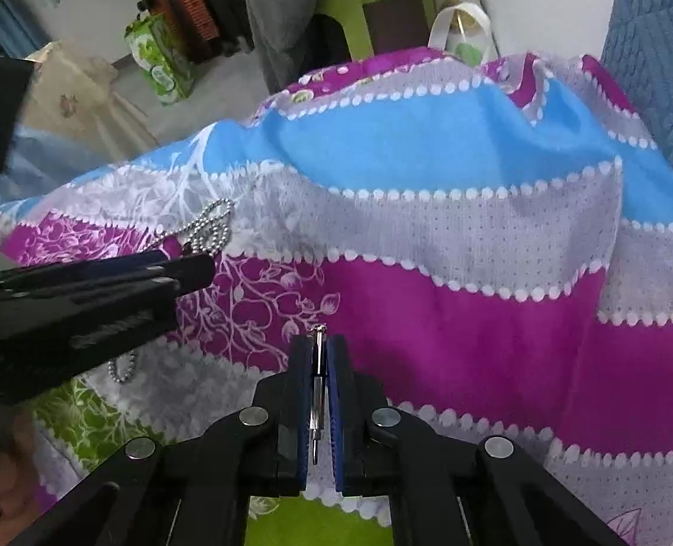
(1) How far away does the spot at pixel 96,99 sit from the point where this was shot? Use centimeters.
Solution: Estimated at 59.2cm.
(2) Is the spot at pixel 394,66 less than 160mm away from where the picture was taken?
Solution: no
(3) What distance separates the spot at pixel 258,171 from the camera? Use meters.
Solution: It's 0.205m away.
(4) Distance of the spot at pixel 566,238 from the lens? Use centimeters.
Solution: It's 14.5cm away.
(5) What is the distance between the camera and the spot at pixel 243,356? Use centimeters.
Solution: Depth: 17.3cm.
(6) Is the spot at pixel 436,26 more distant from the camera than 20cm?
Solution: yes
